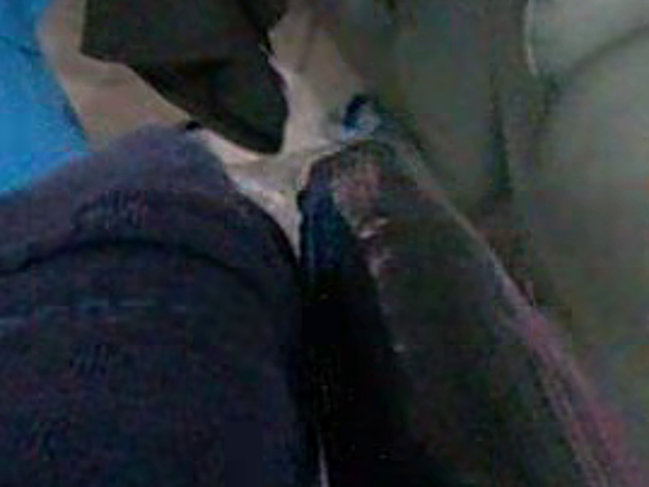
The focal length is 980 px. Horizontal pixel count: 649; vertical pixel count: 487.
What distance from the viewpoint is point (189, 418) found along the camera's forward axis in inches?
2.48

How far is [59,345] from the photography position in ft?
0.216

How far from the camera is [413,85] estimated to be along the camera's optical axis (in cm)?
116.5

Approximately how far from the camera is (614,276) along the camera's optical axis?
74.0 cm

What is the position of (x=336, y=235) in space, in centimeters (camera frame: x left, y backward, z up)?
(-0.1, -7.6, 0.1)

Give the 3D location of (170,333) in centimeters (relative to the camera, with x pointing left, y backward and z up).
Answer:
(1.1, -6.7, -0.6)

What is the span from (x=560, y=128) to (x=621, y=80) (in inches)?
2.34

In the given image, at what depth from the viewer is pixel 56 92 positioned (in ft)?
3.548

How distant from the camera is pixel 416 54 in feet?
3.666

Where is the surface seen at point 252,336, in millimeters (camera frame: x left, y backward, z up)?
(5, -70, -6)

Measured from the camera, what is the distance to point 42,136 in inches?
41.03

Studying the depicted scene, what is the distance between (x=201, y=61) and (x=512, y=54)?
0.859ft

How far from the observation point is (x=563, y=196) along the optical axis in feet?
2.579

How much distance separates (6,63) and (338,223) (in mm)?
992

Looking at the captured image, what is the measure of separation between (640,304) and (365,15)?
0.591 m

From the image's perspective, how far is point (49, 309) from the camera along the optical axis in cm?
6.9
